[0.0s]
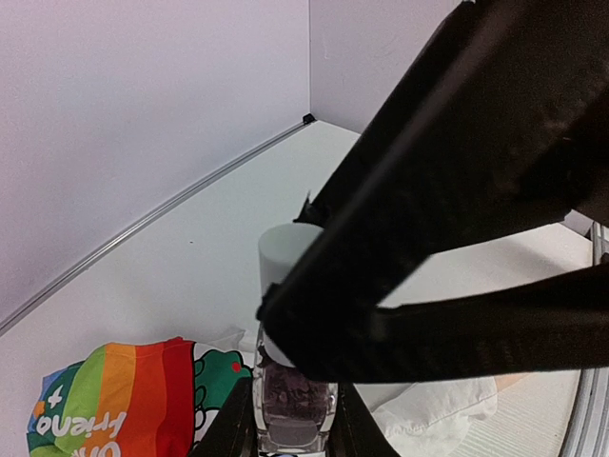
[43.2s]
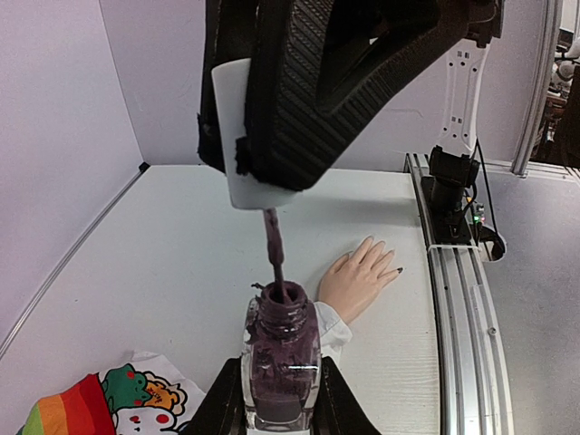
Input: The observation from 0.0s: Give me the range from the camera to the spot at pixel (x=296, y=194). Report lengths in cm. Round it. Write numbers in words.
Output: Fifty-eight centimetres
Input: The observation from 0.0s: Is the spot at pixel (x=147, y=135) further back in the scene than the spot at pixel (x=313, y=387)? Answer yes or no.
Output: Yes
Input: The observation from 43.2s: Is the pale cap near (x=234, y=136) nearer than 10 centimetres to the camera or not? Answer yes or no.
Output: Yes
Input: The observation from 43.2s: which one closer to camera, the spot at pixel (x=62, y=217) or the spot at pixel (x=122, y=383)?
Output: The spot at pixel (x=122, y=383)
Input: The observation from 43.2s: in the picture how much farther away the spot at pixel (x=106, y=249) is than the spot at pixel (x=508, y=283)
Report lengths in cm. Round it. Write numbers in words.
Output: Eighteen centimetres
